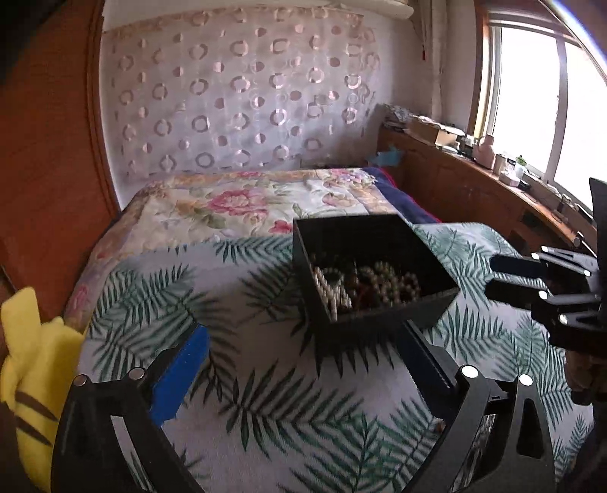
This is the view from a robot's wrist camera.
From where the camera sits, does point (227,120) lie nearer than point (121,305)? Answer: No.
Which one is more in the foreground, point (436,319) or point (261,198)? Answer in a sentence. Answer: The closer one is point (436,319).
From where this photo was taken, how far away is point (465,183)? Report lengths in cm. Answer in a sentence. Answer: Point (465,183) sits about 118.2 centimeters away.
Give me the range from the camera to point (420,83). Report lengths in cm. Answer in a sentence. Answer: I'd estimate 152.5 centimeters.
the depth at point (478,338)? Report lengths in cm. Tell me briefly. Answer: 19.1 centimeters, roughly.
Could you work out the distance between point (121,305) and point (420,83)? Report lengths in cm. Tell me briefly. Answer: About 250.7 centimeters, straight-line.
If you measured straight from point (478,338) to point (261,198) with a ruler, what would you get? Report lengths in cm. Answer in a sentence. Answer: It's about 98.6 centimeters.
